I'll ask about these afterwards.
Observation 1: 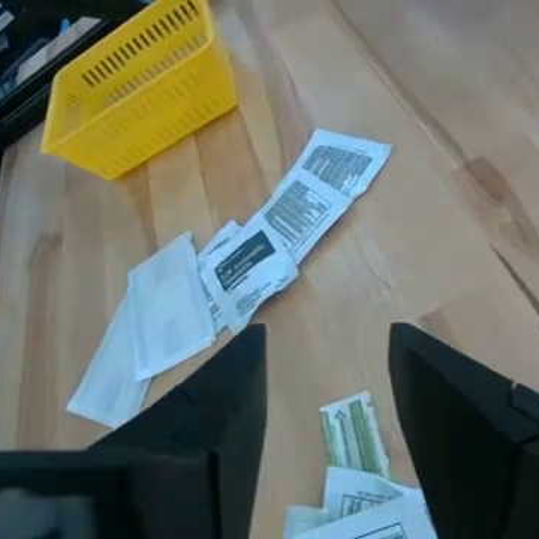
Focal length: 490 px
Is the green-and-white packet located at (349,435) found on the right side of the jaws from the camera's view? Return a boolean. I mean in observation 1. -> true
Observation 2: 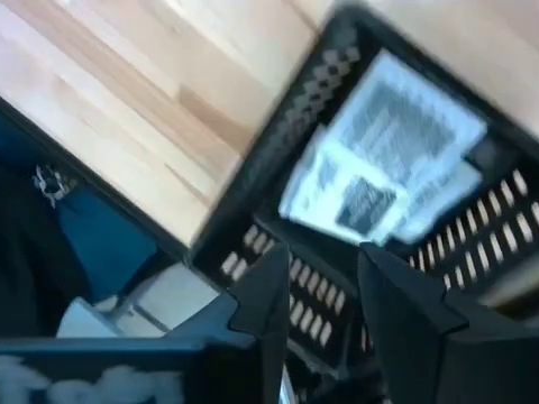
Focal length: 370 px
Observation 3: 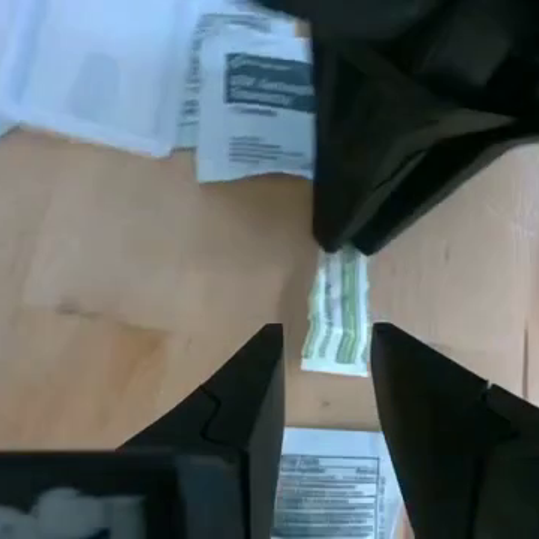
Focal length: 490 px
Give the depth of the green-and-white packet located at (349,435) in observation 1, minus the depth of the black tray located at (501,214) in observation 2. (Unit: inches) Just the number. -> 1.8
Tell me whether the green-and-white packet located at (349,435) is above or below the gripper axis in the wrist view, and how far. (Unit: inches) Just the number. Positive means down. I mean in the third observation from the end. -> 3.3
